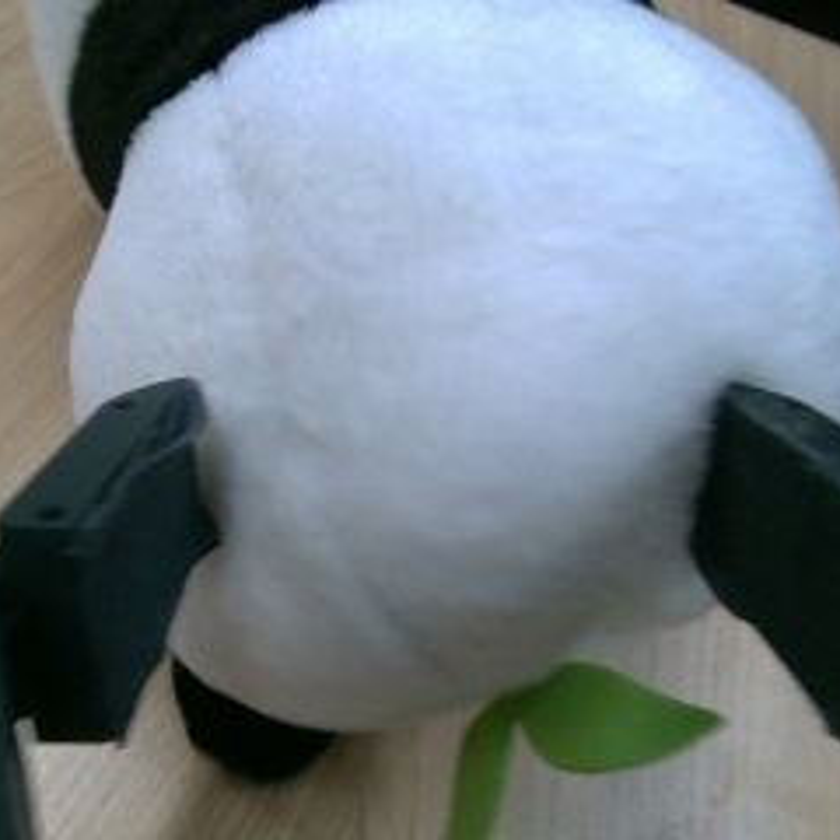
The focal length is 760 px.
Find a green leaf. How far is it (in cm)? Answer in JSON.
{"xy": [600, 726], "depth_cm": 16.6}
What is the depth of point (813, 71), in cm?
41.5
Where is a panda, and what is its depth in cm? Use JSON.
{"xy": [477, 225], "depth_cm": 10.1}
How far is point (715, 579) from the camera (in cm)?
9.1
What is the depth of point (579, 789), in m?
0.16
